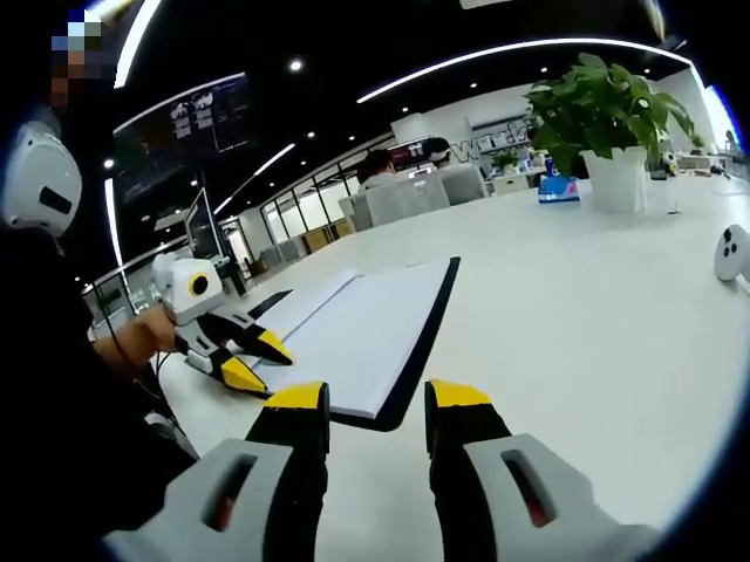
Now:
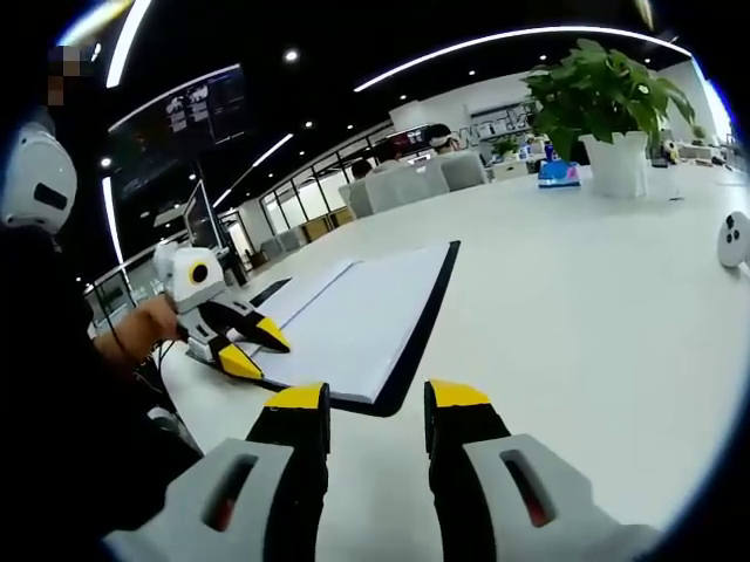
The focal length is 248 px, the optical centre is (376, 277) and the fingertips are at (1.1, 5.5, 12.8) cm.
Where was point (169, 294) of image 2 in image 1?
[168, 305]
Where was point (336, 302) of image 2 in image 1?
[337, 316]
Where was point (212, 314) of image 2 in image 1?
[212, 326]
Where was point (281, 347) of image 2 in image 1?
[284, 359]
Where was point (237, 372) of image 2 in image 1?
[239, 385]
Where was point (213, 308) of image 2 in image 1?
[213, 320]
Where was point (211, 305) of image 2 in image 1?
[211, 317]
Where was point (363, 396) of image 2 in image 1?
[365, 411]
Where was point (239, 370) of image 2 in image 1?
[241, 383]
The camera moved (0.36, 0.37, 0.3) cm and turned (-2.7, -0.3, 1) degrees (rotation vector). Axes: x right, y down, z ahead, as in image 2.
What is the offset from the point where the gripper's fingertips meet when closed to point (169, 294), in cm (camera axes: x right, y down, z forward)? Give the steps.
Same point in image 1: (168, 305)
Lens distortion: too large to triangulate
Depth: about 20.6 cm
Right of the camera: about -23.4 cm
Down from the camera: about 1.9 cm
From the fingertips = (right, down, depth) - fingertips = (-23.4, 1.9, 20.6) - (1.1, 5.5, 12.8) = (-24.5, -3.6, 7.8) cm
Between the fingers? no
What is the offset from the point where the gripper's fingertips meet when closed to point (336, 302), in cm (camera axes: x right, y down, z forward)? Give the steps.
Same point in image 1: (337, 316)
Lens distortion: small
Without the rotation = (337, 316) rotated by (2.7, 0.3, -1) degrees = (339, 305)
Disparity in x = 339 - 336 = 3 px, too small to triangulate
Depth: about 32.9 cm
Right of the camera = (x - centre x) * depth / focal length = (336 - 376) * 32.9 / 248 = -5.3 cm
Down from the camera = (y - centre y) * depth / focal length = (302 - 277) * 32.9 / 248 = 3.3 cm
From the fingertips = (right, down, depth) - fingertips = (-5.3, 3.3, 32.9) - (1.1, 5.5, 12.8) = (-6.4, -2.2, 20.1) cm
Between the fingers? no
